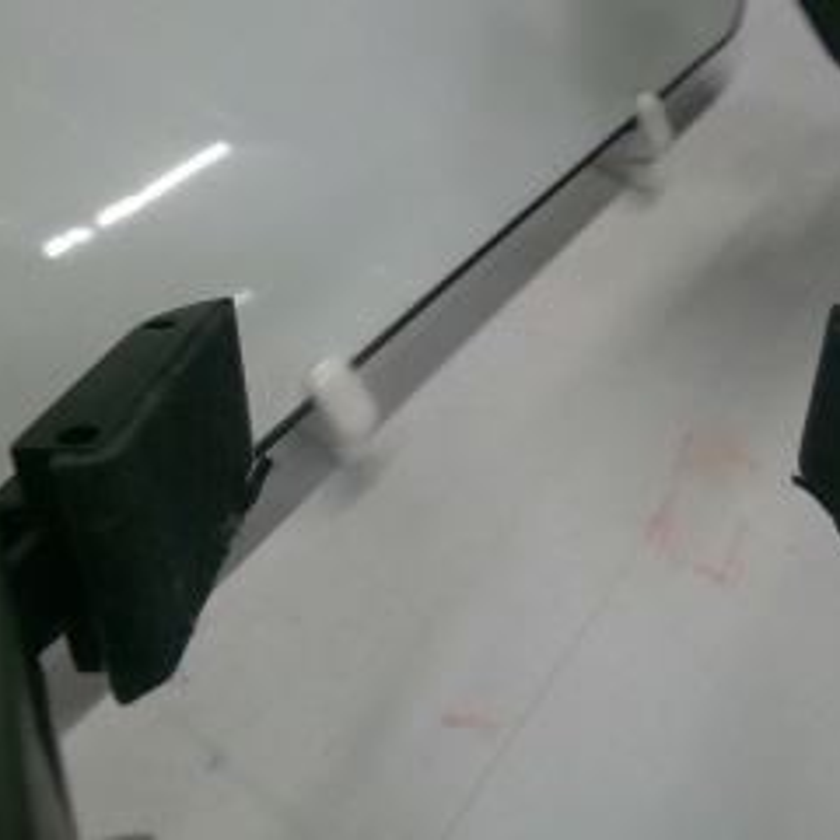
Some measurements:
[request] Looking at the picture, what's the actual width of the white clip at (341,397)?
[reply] 14 mm
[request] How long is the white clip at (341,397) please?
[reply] 25 mm
